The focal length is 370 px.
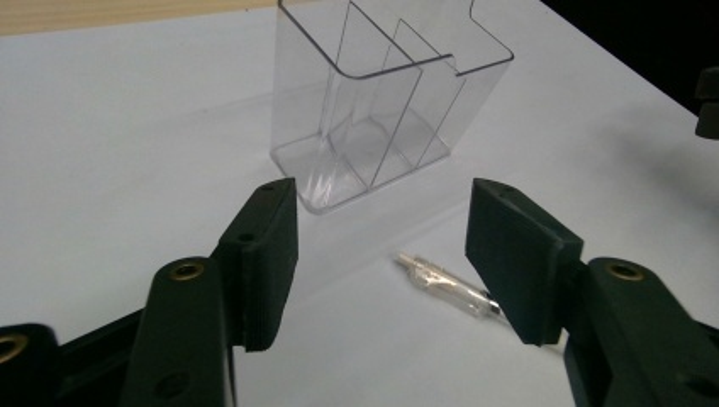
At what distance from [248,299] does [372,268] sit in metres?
0.141

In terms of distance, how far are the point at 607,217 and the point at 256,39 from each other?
315 millimetres

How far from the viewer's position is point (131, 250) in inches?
7.34

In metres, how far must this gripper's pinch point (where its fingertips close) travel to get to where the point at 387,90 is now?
0.071

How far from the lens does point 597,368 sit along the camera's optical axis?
0.066 metres

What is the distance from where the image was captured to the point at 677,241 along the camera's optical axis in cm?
28.7

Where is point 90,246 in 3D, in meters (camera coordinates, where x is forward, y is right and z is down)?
(0.183, -0.135, 0.022)

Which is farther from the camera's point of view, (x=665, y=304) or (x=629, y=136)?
(x=629, y=136)

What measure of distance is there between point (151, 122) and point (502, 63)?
0.217m

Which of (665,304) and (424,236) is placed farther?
(424,236)

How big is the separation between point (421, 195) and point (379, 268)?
6.6 cm

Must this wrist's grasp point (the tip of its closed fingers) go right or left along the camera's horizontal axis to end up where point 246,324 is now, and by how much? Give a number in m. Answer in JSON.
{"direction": "left", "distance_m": 0.033}

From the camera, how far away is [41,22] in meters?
0.289

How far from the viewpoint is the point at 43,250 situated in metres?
0.177

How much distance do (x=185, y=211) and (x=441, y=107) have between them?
0.508 feet

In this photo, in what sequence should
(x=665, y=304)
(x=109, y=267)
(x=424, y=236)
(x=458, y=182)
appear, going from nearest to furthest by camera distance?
1. (x=665, y=304)
2. (x=109, y=267)
3. (x=424, y=236)
4. (x=458, y=182)

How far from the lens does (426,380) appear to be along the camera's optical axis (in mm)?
185

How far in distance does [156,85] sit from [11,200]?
111 millimetres

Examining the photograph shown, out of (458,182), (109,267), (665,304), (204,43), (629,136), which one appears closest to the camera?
(665,304)

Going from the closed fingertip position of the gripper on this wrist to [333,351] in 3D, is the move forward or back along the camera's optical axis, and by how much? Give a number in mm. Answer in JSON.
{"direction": "forward", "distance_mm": 70}

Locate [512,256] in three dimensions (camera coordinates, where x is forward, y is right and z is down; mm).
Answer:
(88, 37, 13)

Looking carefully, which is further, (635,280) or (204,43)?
(204,43)

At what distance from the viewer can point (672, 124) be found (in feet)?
1.267

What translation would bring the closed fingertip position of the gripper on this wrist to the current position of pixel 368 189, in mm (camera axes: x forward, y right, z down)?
(129, -4, -12)

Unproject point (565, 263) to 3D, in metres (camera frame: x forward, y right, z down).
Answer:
(0.075, 0.042, 0.012)

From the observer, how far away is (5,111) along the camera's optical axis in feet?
0.706

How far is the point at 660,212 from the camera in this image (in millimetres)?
302
